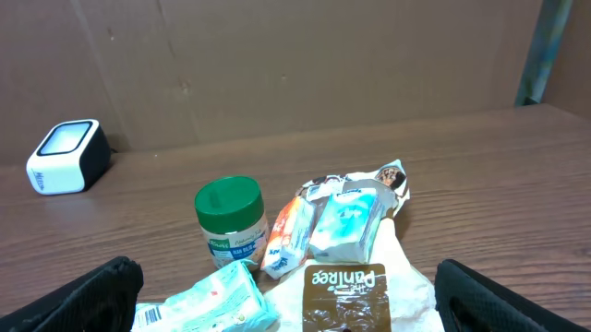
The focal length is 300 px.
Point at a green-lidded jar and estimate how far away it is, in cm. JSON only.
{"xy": [228, 199], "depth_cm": 28.6}
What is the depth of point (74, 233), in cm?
40.1
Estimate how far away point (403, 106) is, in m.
0.612
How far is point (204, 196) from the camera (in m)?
0.293
